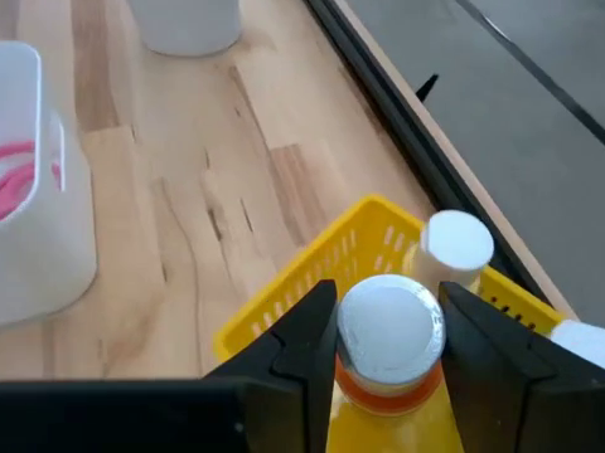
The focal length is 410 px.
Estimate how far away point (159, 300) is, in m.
0.236
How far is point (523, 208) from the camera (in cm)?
141.9
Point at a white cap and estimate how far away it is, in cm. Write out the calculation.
Pixel: (390, 310)
Endpoints: (391, 274), (391, 393)
Apparent size = 393 - 274 = 119 px
Actual size ~ 2.7 cm
Distance = focal length * actual size / apparent size = 410 * 2.7 / 119 = 9.3 cm
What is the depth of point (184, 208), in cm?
27.4
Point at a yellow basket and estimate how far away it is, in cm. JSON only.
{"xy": [358, 249], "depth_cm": 23.1}
